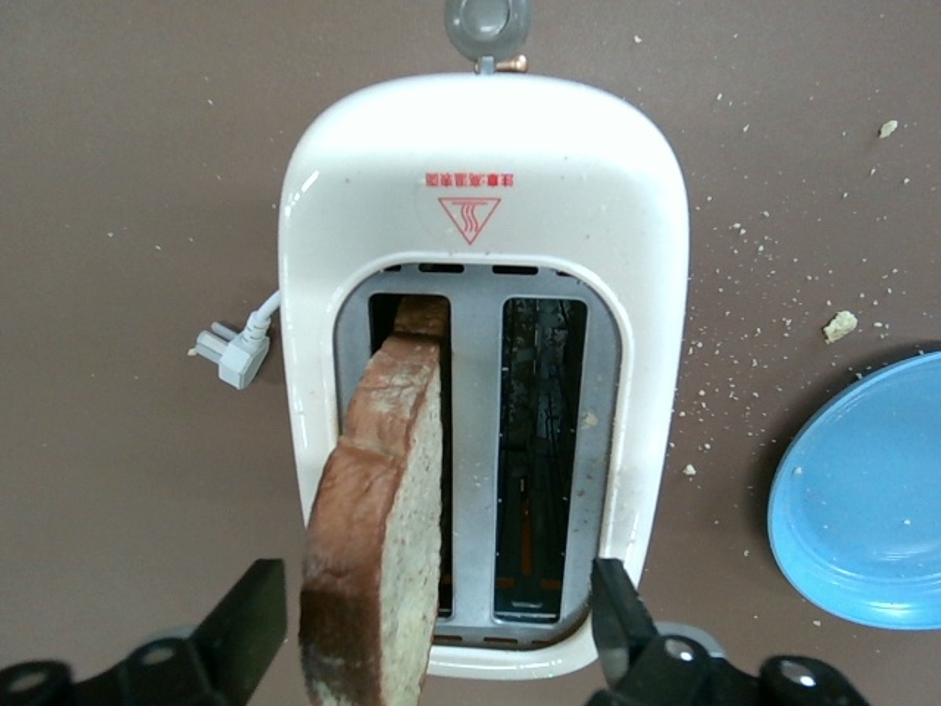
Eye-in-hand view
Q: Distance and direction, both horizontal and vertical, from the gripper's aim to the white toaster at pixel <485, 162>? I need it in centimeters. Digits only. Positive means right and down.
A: [1.3, -11.6]
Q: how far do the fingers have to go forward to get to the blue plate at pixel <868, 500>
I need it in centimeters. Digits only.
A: 19.3
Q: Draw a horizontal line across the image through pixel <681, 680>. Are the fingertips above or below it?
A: above
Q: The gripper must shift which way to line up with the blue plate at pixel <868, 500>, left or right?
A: right
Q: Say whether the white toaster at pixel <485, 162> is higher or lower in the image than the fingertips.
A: higher
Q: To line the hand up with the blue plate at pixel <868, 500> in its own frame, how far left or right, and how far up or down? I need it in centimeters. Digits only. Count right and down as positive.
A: [26.0, 4.5]
